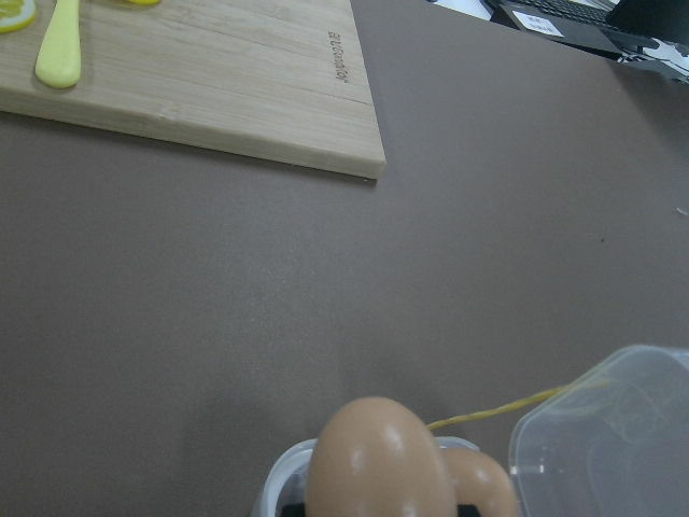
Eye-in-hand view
<question>I wonder if the held egg located at [377, 458] is further away from the camera than the surface at [509, 58].</question>
<answer>no</answer>
<question>At what distance from the camera does the surface at [250, 144] appear, in mm?</question>
<answer>about 316 millimeters</answer>
<question>How far is the surface at [457, 148] from me, looking through this camera, in mm?</question>
<answer>about 416 millimeters</answer>
<question>Guess how far the surface at [157, 99] is from the lens. In mm, please.</question>
<answer>about 303 millimeters</answer>
<question>Estimate, in the real 3D scene, the distance from the held egg located at [377, 458] to the surface at [509, 58]. In mm, please.</question>
<answer>about 543 millimeters</answer>
<question>How far is the surface at [157, 99] from the surface at [41, 301], in mm?</question>
<answer>about 142 millimeters</answer>
<question>Please report the distance between the lens and the surface at [145, 223]. In mm, please.</question>
<answer>about 266 millimeters</answer>
<question>Find the distance between the surface at [603, 235] and the camera. In mm, please.</question>
<answer>about 415 millimeters</answer>
